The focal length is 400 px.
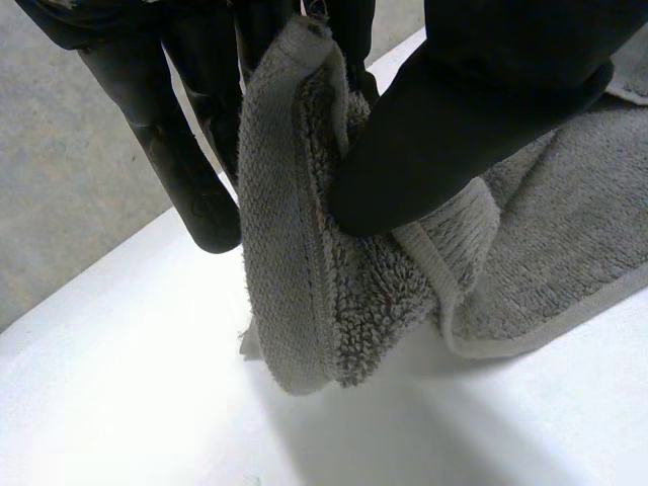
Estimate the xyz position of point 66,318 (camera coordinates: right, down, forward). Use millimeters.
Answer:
(-345, 96, 526)

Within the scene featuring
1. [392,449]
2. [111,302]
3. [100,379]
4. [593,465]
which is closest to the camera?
[593,465]

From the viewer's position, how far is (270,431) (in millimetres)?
237

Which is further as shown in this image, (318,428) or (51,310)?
(51,310)

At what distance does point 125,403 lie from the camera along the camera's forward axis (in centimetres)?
32.2

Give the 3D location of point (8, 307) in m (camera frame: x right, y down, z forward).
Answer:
(-0.497, 0.096, 0.618)

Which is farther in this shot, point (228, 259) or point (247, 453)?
point (228, 259)

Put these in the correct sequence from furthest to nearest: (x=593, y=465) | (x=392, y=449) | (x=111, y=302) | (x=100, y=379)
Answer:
(x=111, y=302) → (x=100, y=379) → (x=392, y=449) → (x=593, y=465)

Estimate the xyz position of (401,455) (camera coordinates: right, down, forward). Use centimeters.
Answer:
(3.8, 10.4, 19.7)

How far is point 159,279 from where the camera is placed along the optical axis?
47.2 cm

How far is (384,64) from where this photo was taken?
2.410ft

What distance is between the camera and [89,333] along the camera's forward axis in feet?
1.482

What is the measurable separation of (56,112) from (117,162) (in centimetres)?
10.3

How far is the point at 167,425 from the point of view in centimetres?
27.9

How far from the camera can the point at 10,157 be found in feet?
1.852

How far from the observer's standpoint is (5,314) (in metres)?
0.619

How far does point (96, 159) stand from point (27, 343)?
0.929 feet

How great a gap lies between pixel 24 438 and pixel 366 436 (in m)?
0.332

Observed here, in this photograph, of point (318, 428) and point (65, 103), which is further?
point (65, 103)

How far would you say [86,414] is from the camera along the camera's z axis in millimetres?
336

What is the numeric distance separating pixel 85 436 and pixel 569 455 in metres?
0.335

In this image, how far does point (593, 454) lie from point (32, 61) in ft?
2.385

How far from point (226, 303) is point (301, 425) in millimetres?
161
